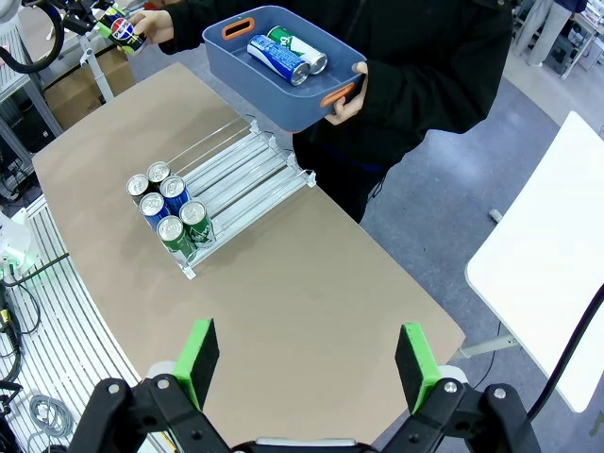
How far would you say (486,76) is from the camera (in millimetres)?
555

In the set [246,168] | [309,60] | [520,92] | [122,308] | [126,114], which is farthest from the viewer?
[520,92]

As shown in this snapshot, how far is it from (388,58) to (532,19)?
324.7 cm

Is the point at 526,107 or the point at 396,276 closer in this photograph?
the point at 396,276

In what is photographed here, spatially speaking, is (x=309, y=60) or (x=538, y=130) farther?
(x=538, y=130)

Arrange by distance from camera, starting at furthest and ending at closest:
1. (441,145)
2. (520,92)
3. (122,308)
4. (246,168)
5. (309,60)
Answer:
(520,92), (441,145), (246,168), (122,308), (309,60)

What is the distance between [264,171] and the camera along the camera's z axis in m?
0.827

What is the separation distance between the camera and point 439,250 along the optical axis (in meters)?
1.776

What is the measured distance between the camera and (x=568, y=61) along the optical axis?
269.4 cm

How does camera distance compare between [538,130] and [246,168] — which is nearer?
[246,168]

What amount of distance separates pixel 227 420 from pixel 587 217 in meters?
1.243

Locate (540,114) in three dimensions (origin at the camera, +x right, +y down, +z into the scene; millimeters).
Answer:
(2178, -1104, 2391)

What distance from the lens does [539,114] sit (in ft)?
7.843

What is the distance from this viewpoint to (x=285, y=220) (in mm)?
781

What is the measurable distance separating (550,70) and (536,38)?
0.407 metres

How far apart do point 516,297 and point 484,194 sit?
1.415 metres

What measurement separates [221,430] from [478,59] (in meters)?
0.896

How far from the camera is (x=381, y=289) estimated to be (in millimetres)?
729

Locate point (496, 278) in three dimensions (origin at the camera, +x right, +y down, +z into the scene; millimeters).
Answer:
(500, 109, 760)

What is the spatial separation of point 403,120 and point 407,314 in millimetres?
411

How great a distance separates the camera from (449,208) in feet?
6.185

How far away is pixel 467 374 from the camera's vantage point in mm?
1496

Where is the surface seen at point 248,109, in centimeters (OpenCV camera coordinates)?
(-33.4, -81.9, 206.5)
